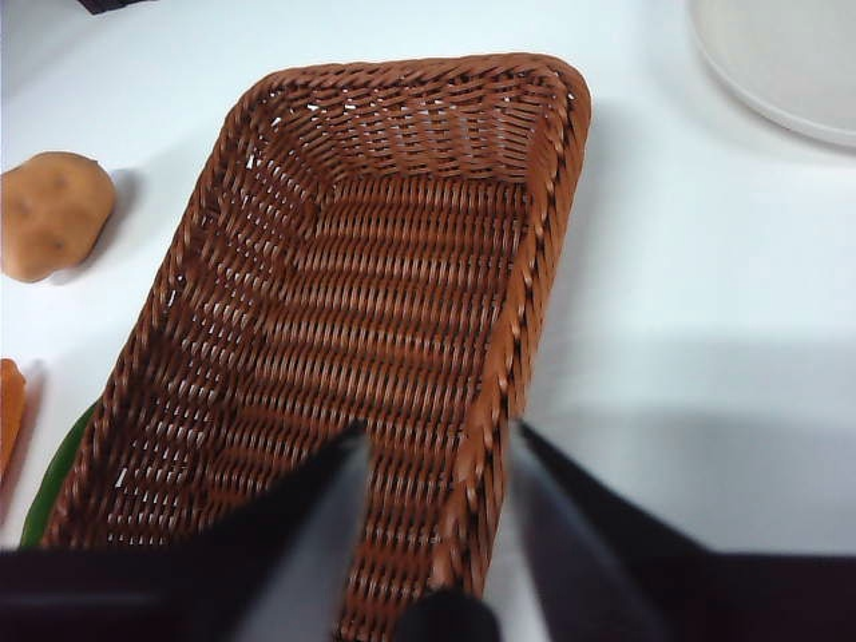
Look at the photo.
The fingertips would draw even with the white plate at pixel <791, 60> after a forward move of 21.1 centimeters.
To reach the white plate at pixel <791, 60>, the hand has to go right.
In the camera picture, the jaws need to travel toward the white plate at pixel <791, 60> by going up.
